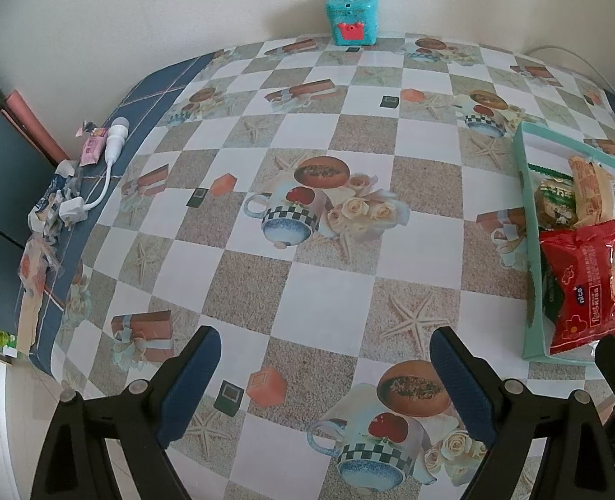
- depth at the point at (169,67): 532 millimeters.
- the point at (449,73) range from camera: 294 millimeters.
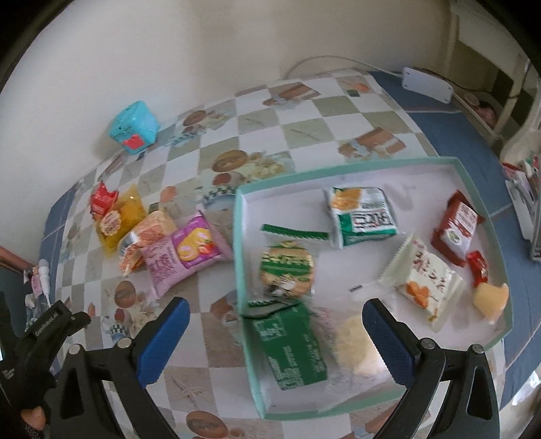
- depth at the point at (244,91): 340 millimeters.
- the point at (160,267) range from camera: 196 millimeters.
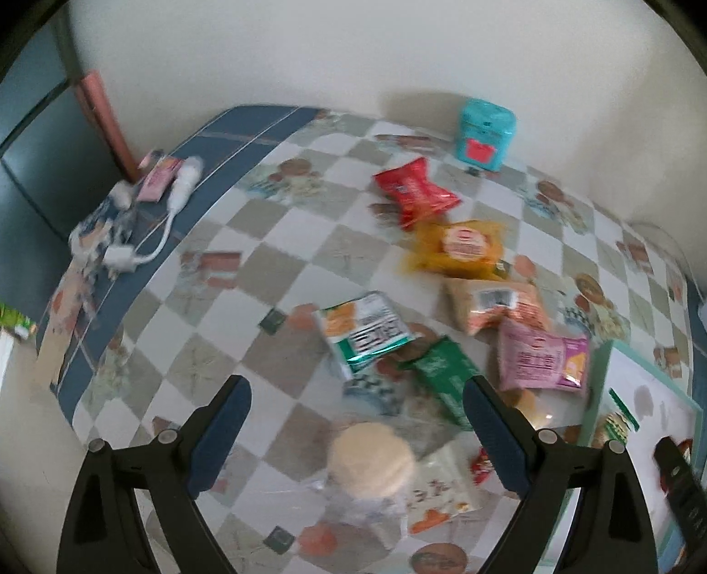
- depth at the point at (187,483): 50 millimeters.
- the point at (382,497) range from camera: 146 millimeters.
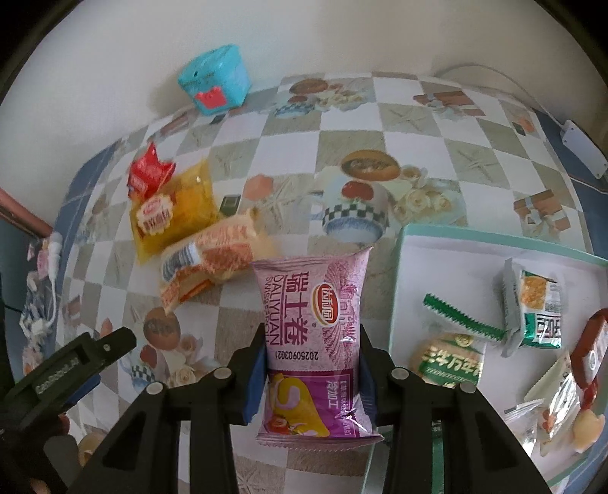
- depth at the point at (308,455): 130 millimeters.
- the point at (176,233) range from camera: 179 millimeters.
